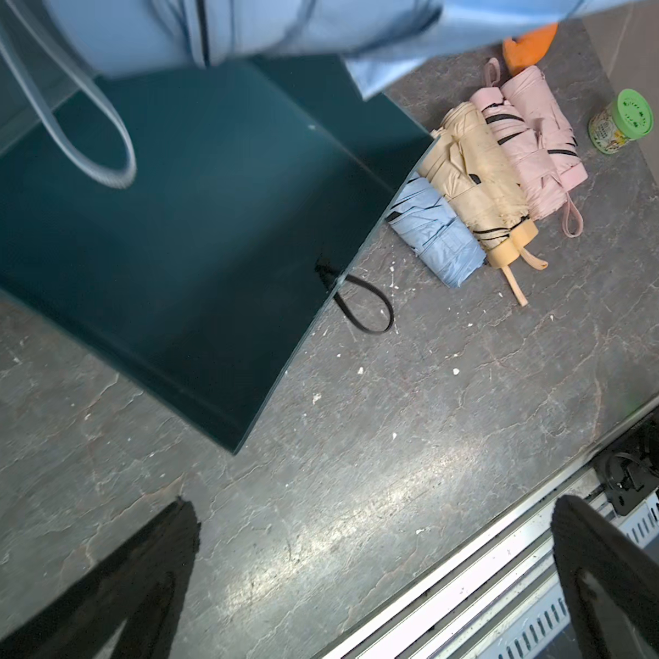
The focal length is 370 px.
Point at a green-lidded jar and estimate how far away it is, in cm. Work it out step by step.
Pixel: (623, 122)
Endpoints: (605, 106), (635, 139)
Span in pixels = √((635 - 605)² + (139 - 106)²) = 45 px
Physical span ≈ 6.2 cm
Distance = focal length · physical span / span in pixels = 370 · 6.2 / 45 = 51.0 cm
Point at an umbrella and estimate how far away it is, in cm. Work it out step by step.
Pixel: (421, 216)
Endpoints: (413, 250), (455, 212)
Span in pixels = √((455 - 413)² + (250 - 212)²) = 57 px
Physical span ≈ 6.1 cm
Distance = focal length · physical span / span in pixels = 370 · 6.1 / 57 = 39.6 cm
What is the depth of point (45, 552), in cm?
28.5
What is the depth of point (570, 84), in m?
0.570
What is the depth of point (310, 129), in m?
0.256
